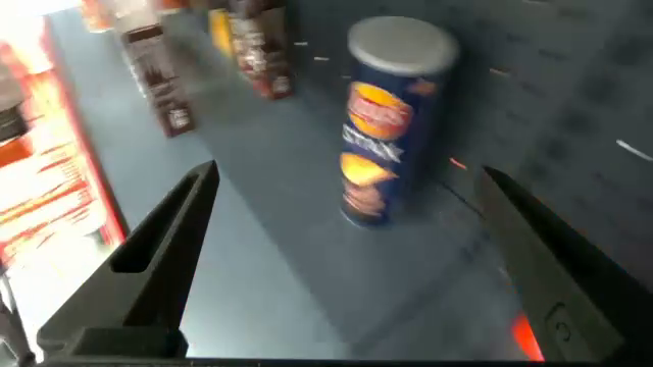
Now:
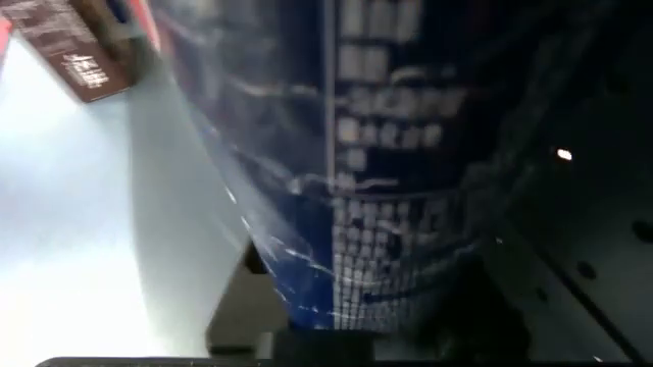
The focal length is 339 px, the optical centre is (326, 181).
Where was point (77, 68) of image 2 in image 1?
[175, 116]
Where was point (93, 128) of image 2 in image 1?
[186, 150]
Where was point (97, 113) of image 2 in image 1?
[183, 141]
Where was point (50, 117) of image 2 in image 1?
[151, 146]
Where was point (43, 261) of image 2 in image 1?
hidden
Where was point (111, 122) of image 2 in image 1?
[196, 146]
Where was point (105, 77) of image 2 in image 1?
[187, 120]
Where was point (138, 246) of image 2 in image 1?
[248, 202]
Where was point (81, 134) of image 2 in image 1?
[179, 154]
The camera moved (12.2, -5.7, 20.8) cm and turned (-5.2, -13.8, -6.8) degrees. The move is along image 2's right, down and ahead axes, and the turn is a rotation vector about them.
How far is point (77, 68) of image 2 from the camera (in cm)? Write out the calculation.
Match in image 1: (175, 116)
Lens distortion: small
Without the rotation = (175, 116) rotated by (5.2, 13.8, 6.8) degrees = (272, 77)
Shift in x = 272 - 77 = 195 px
Pixels from centre = 272 - 326 = -54 px
Depth = (focal length * move right - pixels from centre * move ahead) / shift = (339 * 12.2 - (-54) * 20.8) / 195 = (4135.8 - (-1123.2)) / 195 = 5259 / 195 = 27.0 cm
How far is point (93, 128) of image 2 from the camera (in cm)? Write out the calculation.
Match in image 1: (186, 150)
Lens distortion: small
Without the rotation = (186, 150) rotated by (5.2, 13.8, 6.8) degrees = (279, 111)
Shift in x = 279 - 93 = 186 px
Pixels from centre = 279 - 326 = -47 px
Depth = (focal length * move right - pixels from centre * move ahead) / shift = (339 * 12.2 - (-47) * 20.8) / 186 = (4135.8 - (-977.6)) / 186 = 5113.4 / 186 = 27.5 cm
